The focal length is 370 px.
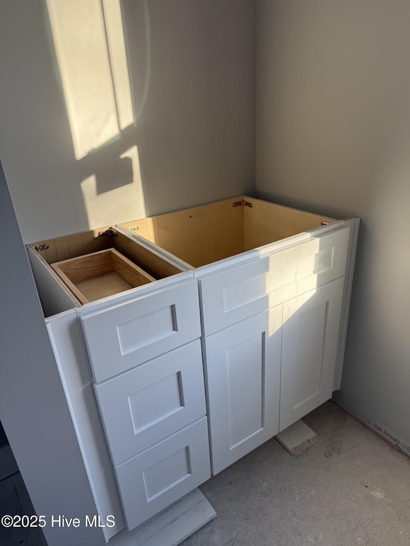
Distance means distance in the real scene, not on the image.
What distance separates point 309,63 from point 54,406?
4.75 ft

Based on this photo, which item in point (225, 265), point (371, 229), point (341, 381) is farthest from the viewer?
point (341, 381)

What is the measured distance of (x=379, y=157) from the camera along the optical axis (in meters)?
1.30

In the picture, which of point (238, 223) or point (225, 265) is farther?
point (238, 223)

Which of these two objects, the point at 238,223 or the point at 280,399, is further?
the point at 238,223

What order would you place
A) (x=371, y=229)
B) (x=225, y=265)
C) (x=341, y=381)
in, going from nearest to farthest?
(x=225, y=265) → (x=371, y=229) → (x=341, y=381)

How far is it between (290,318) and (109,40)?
1161 mm

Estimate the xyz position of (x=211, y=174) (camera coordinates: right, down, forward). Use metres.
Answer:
(0.03, -0.45, 1.70)

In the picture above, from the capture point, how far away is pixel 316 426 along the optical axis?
66.5 inches

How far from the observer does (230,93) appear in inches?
63.7

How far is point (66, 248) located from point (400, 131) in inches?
48.8

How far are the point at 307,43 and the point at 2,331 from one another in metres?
1.42

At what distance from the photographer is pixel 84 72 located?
4.18 feet

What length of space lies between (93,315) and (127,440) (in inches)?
16.5

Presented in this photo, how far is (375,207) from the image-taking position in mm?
1367

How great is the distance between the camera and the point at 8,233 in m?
0.72

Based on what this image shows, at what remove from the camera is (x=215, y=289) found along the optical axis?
110 centimetres

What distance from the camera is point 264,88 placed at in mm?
1639

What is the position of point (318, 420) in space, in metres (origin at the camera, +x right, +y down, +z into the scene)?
(0.52, 0.68, 1.72)

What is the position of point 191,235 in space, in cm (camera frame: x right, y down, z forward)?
(-6, -17, 169)

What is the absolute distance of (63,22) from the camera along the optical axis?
120 cm

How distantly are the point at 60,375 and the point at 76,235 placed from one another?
672 mm

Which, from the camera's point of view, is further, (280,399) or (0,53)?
(280,399)
